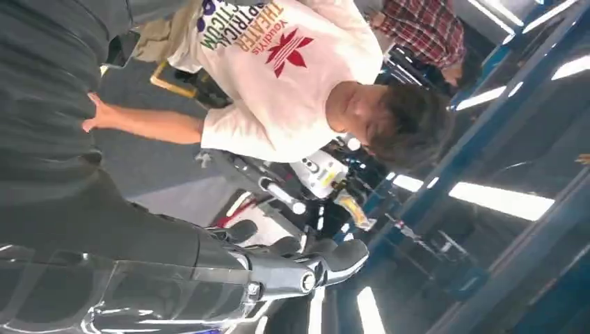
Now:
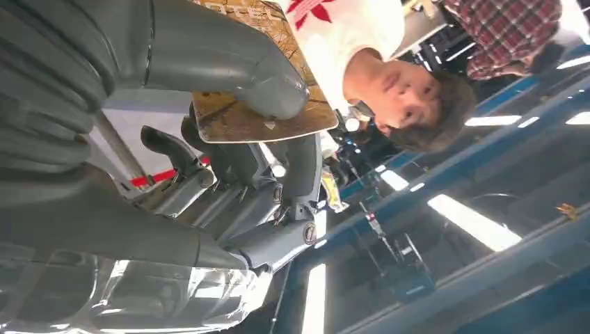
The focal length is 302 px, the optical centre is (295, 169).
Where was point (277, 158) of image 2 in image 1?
[294, 196]
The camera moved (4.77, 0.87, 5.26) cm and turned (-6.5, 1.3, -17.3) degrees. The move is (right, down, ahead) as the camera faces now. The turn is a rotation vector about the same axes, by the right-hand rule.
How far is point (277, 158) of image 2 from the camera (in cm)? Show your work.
Match in image 1: (294, 196)
Lens distortion: small
Corrected for the turn = (294, 196) rotated by (6.5, -1.3, 17.3) degrees = (284, 160)
Shift in x = 284 - 277 = 7 px, too small to triangulate
Depth by eye: about 203.0 cm
